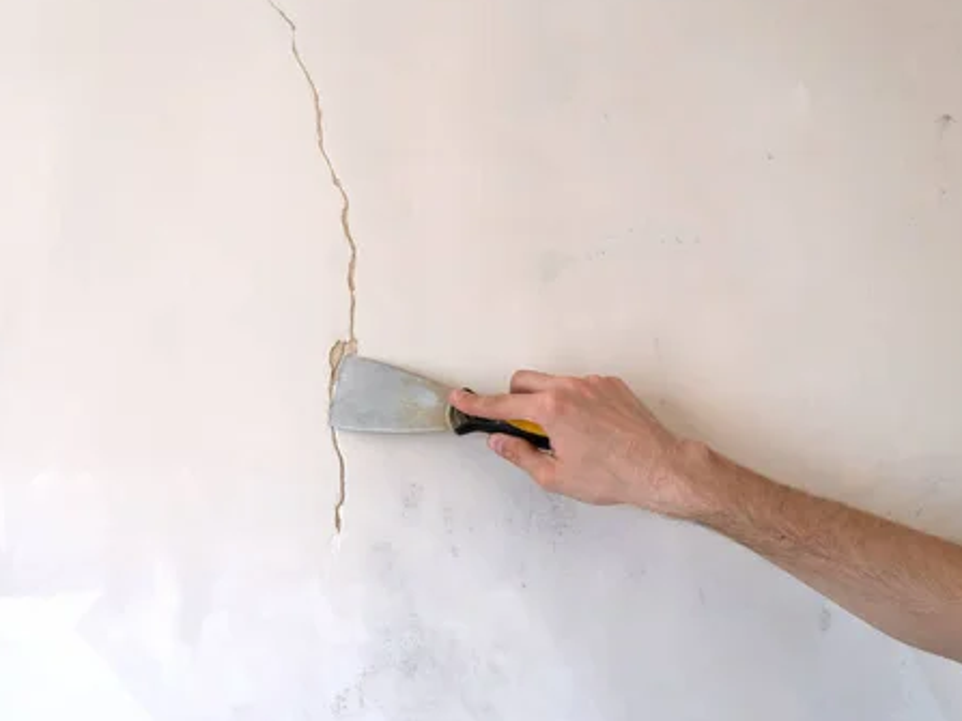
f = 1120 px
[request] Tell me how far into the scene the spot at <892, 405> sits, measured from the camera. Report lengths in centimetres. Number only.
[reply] 86.4
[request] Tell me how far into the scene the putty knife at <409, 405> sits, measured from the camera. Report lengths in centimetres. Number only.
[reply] 82.9
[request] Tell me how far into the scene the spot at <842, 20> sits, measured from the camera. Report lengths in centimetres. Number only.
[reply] 89.0
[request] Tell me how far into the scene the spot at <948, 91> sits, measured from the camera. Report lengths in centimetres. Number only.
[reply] 88.8
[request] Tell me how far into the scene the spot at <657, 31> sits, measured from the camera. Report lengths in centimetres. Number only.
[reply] 88.5
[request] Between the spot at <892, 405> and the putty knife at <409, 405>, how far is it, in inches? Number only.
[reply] 14.8
